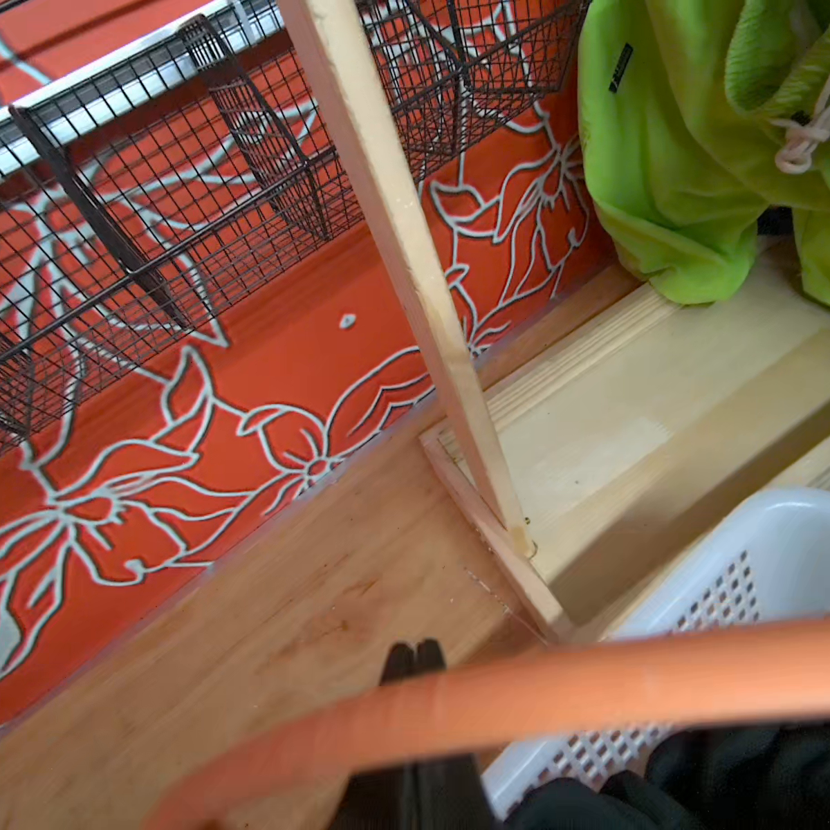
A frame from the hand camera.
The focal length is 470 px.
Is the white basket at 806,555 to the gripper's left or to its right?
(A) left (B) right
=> B
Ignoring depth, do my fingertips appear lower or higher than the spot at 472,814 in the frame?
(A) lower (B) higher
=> B
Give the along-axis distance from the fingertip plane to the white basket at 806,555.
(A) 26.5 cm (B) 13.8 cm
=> B
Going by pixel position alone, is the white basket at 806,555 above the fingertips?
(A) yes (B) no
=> A
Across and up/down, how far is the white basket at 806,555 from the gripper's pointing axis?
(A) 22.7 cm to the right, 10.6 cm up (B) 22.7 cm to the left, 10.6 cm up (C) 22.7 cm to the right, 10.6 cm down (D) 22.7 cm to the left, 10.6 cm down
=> C
